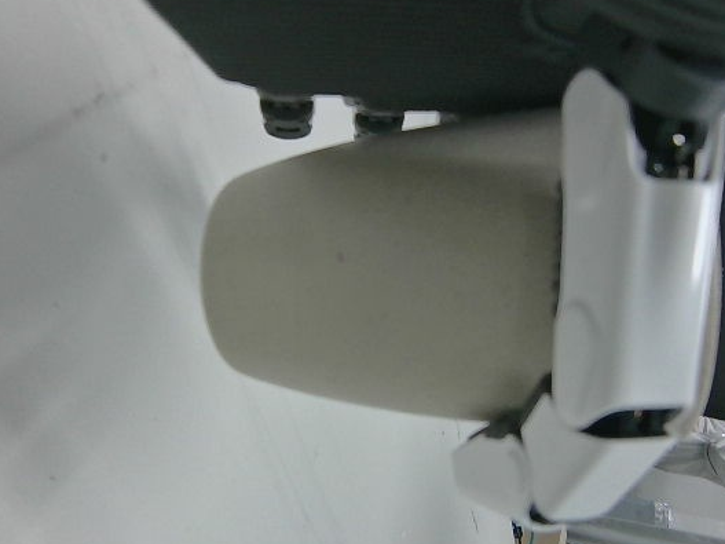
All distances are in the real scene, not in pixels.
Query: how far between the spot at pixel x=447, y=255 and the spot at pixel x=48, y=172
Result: Approximately 0.222 meters.
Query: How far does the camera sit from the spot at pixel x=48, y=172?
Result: The depth is 0.271 meters.
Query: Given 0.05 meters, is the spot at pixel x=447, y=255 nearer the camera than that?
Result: Nope.
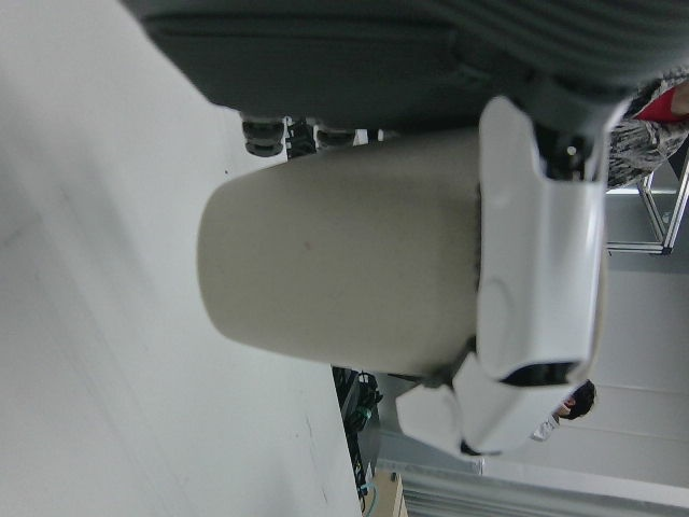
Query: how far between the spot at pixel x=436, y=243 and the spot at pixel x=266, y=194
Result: Approximately 0.049 meters.
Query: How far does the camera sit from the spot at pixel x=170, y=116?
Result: The depth is 0.389 meters.
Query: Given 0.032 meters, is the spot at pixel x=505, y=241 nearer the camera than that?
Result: Nope.
